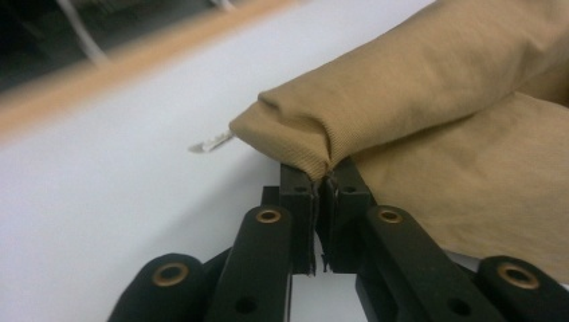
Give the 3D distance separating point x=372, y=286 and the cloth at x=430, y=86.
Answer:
0.107 meters
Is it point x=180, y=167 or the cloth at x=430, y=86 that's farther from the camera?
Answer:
point x=180, y=167
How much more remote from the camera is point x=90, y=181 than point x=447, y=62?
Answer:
0.074 meters
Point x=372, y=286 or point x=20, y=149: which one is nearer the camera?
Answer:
point x=372, y=286
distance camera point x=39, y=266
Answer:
0.181 meters
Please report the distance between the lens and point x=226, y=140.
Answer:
0.239 meters
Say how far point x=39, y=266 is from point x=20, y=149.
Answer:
0.118 meters
